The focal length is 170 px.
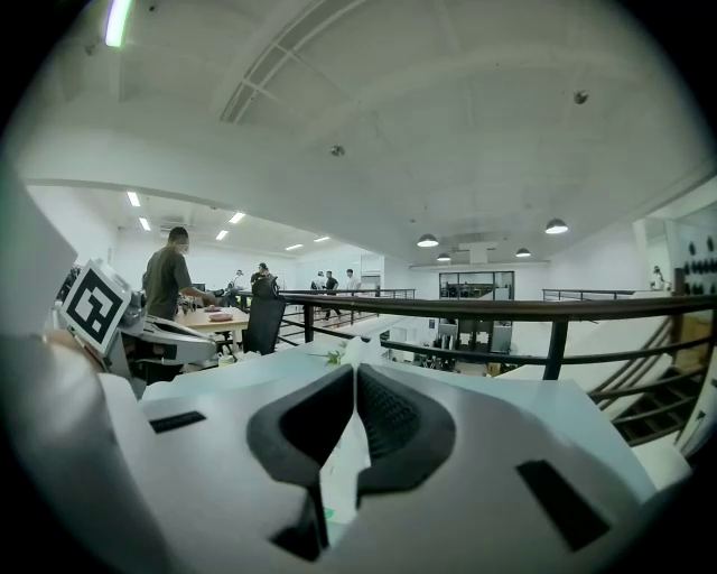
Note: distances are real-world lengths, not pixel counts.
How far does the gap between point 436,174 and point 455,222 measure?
2260 mm

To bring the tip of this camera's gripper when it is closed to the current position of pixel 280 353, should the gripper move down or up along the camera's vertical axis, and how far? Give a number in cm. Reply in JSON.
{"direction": "down", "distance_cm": 27.5}

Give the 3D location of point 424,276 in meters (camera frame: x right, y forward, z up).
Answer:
(2.810, 7.186, 0.312)

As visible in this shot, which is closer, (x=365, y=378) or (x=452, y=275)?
(x=365, y=378)

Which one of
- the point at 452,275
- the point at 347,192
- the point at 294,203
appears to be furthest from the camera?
the point at 452,275

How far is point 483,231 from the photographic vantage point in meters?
4.848

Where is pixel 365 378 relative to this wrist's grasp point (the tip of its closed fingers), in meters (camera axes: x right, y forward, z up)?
(0.010, -0.016, -0.002)

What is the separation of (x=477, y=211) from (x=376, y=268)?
3.784 meters

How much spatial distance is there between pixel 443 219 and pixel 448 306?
5.034 metres

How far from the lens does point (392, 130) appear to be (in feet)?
6.876

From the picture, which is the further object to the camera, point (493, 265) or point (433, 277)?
point (433, 277)

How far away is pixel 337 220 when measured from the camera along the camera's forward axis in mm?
3566

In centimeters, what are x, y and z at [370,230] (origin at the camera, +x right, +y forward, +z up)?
(27.2, 450.8, 145.5)

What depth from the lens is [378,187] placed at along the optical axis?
3.600 metres

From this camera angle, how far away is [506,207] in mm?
3480

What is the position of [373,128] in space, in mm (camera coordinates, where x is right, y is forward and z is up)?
(205, 2062, 2393)

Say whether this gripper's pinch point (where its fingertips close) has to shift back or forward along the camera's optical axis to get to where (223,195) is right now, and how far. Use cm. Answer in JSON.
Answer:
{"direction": "forward", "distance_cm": 167.5}

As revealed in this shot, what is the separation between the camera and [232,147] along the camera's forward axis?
1.630 meters

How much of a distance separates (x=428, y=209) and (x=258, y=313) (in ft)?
15.355

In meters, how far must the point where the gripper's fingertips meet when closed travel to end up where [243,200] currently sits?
2.843

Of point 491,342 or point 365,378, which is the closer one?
point 365,378

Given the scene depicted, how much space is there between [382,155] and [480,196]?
266.7 centimetres

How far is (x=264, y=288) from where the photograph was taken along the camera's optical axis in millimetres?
1182

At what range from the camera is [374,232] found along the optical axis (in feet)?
15.310

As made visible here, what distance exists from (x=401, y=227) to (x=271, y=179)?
13.952 ft

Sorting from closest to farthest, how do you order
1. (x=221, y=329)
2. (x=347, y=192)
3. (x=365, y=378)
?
(x=365, y=378)
(x=221, y=329)
(x=347, y=192)

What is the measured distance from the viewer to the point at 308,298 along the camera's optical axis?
1.141 meters
